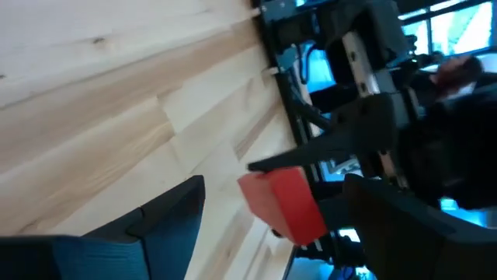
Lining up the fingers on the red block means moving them 0.2 cm right and 0.4 cm down.
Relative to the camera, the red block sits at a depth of 11.5 cm.
